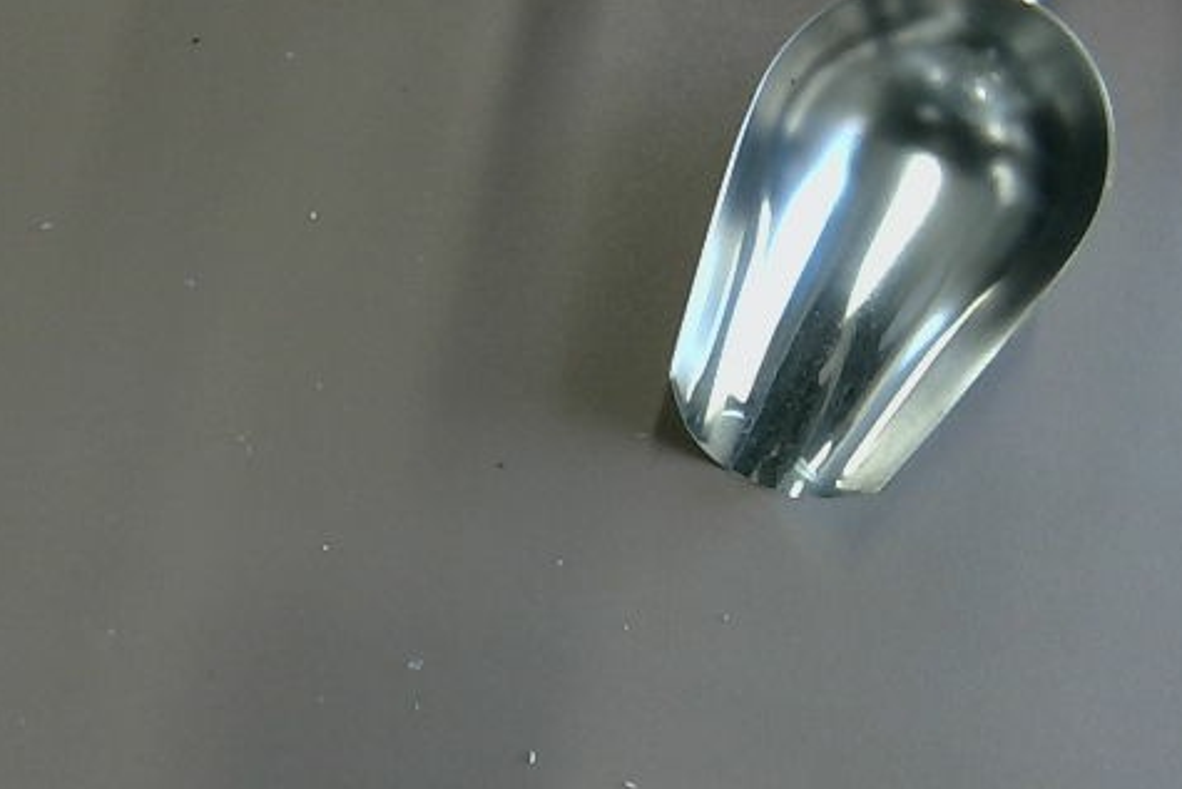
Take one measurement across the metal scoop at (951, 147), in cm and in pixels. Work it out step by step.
Real size ≈ 9.5 cm
Endpoints: (794, 33), (1082, 243)
Apparent size = √((1082 - 794)² + (243 - 33)²) = 356 px
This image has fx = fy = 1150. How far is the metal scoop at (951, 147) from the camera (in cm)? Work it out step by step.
Depth = focal length × real size / apparent size = 1150 × 9.5 / 356 = 30.7 cm
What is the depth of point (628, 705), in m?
0.328
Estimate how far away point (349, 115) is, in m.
0.360
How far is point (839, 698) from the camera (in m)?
0.326
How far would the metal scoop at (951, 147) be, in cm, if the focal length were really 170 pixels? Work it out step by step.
Depth = focal length × real size / apparent size = 170 × 9.5 / 356 = 4.5 cm
